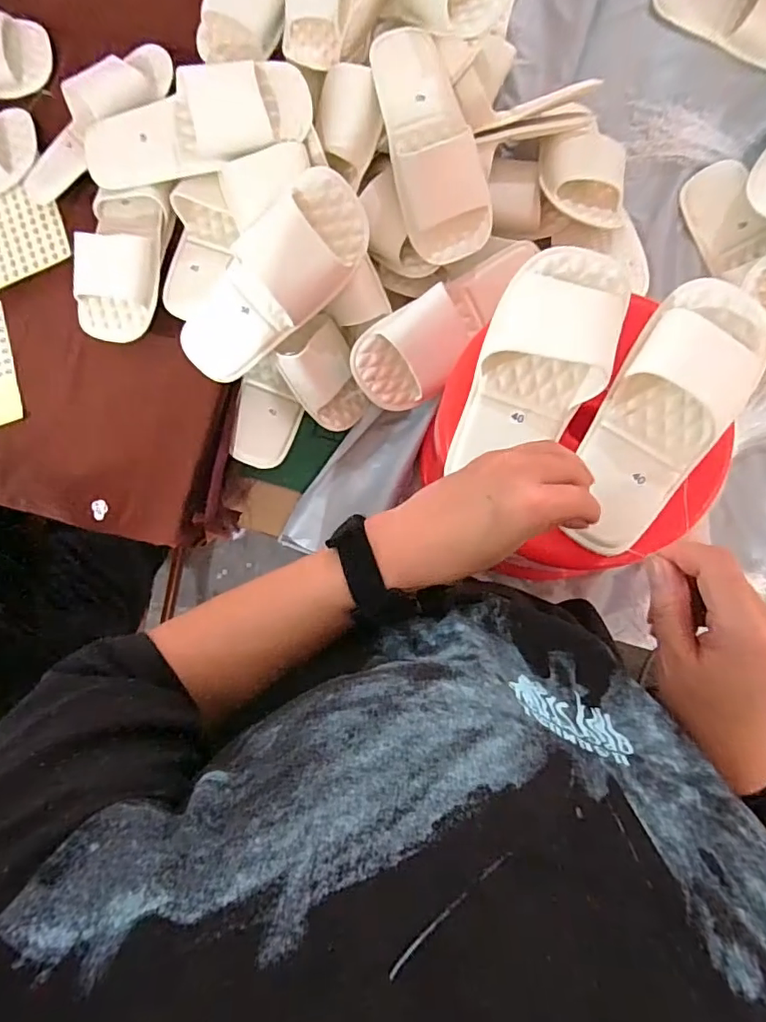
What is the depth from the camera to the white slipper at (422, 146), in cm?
59.0
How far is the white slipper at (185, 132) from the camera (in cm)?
58.5
